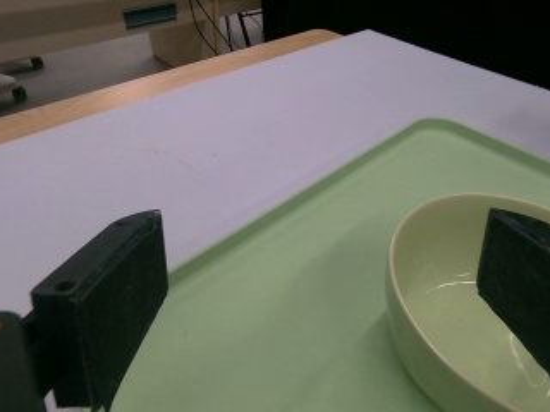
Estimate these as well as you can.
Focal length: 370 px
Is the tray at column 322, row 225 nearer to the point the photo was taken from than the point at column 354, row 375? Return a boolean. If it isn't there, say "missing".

False

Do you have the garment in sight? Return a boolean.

False

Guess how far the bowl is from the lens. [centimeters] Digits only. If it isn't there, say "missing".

22.2

